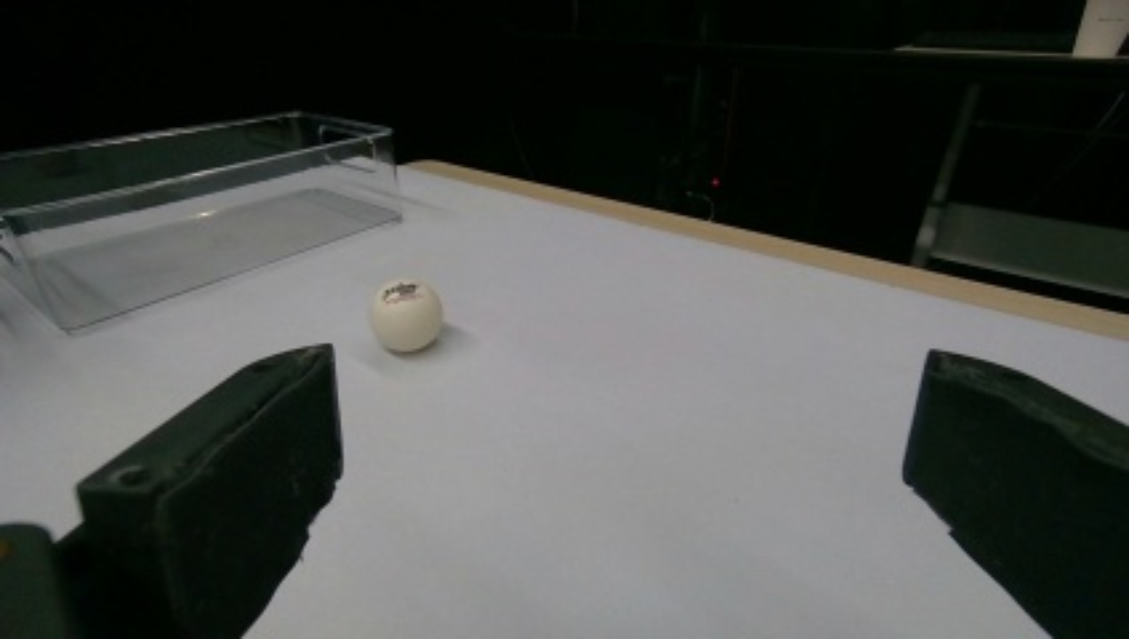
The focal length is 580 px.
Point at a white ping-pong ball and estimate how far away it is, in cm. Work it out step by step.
Location: (406, 310)
Edges: (407, 280), (407, 350)
Apparent span = 350 − 280 = 70 px
Real span ≈ 3.7 cm
Depth = focal length × real span ÷ apparent span = 580 × 3.7 ÷ 70 = 30.7 cm
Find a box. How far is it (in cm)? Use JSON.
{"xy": [147, 214], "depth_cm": 35.8}
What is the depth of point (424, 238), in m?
0.48
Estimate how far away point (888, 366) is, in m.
0.31
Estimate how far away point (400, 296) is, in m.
0.31
